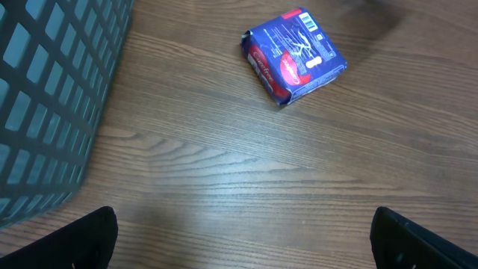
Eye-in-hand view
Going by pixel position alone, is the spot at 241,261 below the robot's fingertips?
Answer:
yes
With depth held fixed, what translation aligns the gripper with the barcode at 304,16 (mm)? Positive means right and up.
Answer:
(102, 73)
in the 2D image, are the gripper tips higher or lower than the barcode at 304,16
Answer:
lower
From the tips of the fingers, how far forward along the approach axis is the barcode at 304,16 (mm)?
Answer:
358
